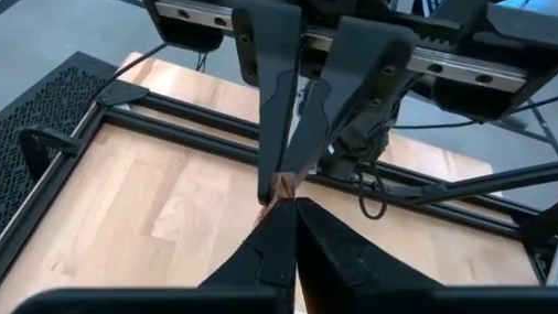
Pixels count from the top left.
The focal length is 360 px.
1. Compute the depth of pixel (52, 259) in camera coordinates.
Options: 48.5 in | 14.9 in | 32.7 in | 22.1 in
14.9 in
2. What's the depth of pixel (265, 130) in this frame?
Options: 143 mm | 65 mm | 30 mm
143 mm
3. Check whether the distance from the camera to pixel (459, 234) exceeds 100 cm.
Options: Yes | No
No
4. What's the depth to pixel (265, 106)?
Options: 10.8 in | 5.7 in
5.7 in
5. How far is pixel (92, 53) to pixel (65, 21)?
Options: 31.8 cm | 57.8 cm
31.8 cm
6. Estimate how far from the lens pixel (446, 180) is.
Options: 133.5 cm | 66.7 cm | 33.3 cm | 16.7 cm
66.7 cm
